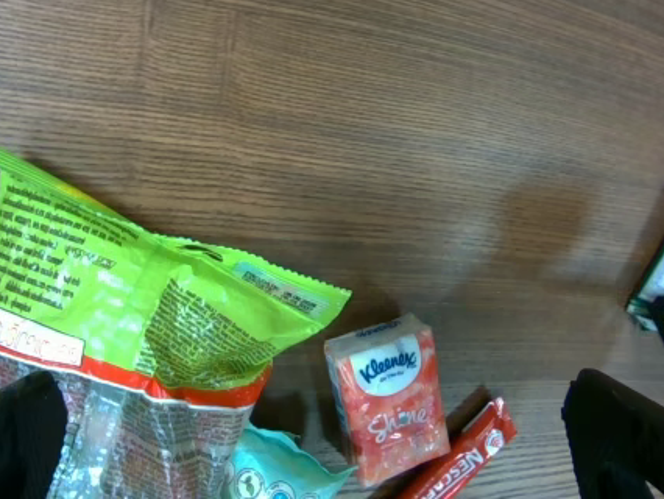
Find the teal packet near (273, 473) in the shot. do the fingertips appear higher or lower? higher
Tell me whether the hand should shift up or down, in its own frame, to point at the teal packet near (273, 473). down
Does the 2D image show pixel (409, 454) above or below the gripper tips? below
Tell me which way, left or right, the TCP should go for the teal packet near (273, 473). left
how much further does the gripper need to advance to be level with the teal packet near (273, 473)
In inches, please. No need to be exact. 3 inches
